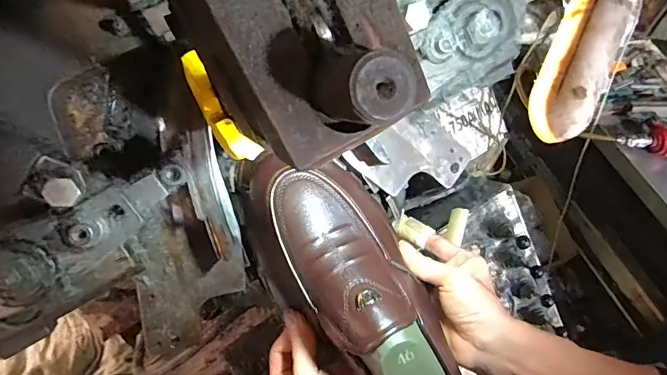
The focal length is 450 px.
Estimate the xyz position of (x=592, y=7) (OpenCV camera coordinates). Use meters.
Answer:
(0.102, -0.071, 0.171)

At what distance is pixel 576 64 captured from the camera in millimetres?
162

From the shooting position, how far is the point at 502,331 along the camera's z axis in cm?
37.8

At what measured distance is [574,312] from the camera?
55.92 inches

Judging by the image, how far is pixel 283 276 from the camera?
0.393 m

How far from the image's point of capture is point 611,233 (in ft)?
4.028

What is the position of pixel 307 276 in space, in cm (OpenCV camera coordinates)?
(-1.9, 7.2, 36.7)

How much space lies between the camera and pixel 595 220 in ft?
4.118

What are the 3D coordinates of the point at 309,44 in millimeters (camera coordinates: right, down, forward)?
(-6, -37, 121)

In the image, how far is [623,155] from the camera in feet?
2.585

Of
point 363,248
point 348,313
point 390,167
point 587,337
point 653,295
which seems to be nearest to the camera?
point 348,313

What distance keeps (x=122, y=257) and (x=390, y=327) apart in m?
0.195

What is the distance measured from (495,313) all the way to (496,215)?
386 mm

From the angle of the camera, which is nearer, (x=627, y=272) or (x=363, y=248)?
(x=363, y=248)

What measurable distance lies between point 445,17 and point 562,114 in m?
0.222

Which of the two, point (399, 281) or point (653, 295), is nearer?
point (399, 281)

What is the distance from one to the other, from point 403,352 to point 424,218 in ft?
1.578

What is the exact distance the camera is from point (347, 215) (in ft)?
1.300

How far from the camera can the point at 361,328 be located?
0.343 m

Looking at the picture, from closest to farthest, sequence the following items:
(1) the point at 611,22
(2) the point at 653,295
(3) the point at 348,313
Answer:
(1) the point at 611,22 → (3) the point at 348,313 → (2) the point at 653,295

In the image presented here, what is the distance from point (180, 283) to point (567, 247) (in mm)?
1153

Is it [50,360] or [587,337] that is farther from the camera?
[587,337]

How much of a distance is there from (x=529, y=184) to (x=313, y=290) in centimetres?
113.8
